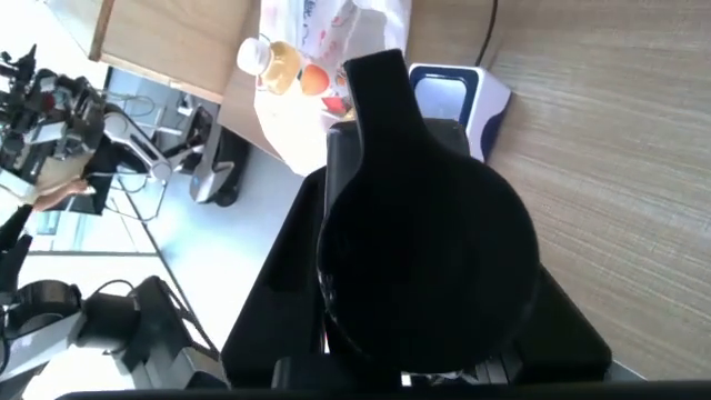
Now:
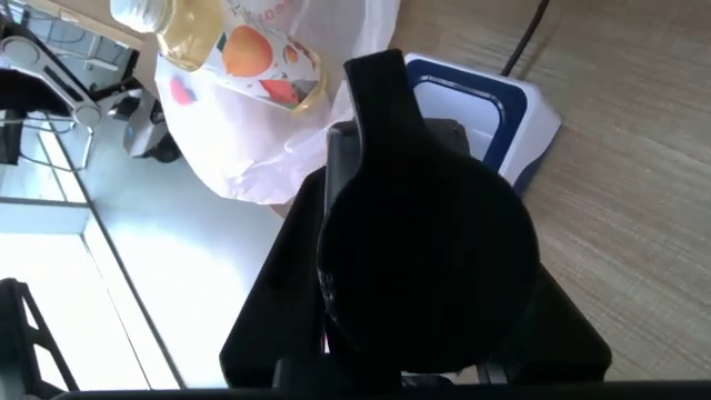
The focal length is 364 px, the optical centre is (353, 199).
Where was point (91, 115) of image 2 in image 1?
[164, 169]
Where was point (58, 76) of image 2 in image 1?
[140, 141]
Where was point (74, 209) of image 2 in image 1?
[145, 258]
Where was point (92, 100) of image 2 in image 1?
[165, 158]
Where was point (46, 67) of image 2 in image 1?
[131, 135]
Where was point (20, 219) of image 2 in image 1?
[103, 268]
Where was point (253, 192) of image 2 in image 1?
hidden
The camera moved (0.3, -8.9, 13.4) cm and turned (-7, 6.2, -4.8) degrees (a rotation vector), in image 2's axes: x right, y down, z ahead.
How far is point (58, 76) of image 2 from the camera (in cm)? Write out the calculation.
Match in image 1: (140, 141)
Lens distortion: small
Without the rotation = (140, 141) rotated by (7, -6.2, 4.8) degrees = (84, 66)
Disparity in x = 84 - 58 = 26 px
Pixels from centre = 84 - 353 = -269 px
Depth = (focal length × move right - pixels from centre × move ahead) / disparity = (364 × 0.3 - (-269) × 13.4) / 26 = (109.2 - (-3604.6)) / 26 = 3713.8 / 26 = 142.8 cm
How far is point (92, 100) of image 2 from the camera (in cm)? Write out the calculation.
Match in image 1: (165, 158)
Lens distortion: small
Without the rotation = (165, 158) rotated by (7, -6.2, 4.8) degrees = (113, 89)
Disparity in x = 113 - 92 = 21 px
Pixels from centre = 113 - 353 = -240 px
Depth = (focal length × move right - pixels from centre × move ahead) / disparity = (364 × 0.3 - (-240) × 13.4) / 21 = (109.2 - (-3216)) / 21 = 3325.2 / 21 = 158.3 cm
